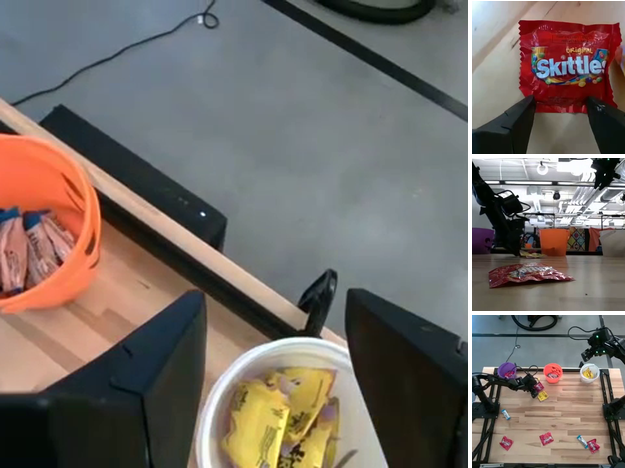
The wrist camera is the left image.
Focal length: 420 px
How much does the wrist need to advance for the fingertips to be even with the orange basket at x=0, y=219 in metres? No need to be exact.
0.29 m
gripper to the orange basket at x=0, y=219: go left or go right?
left
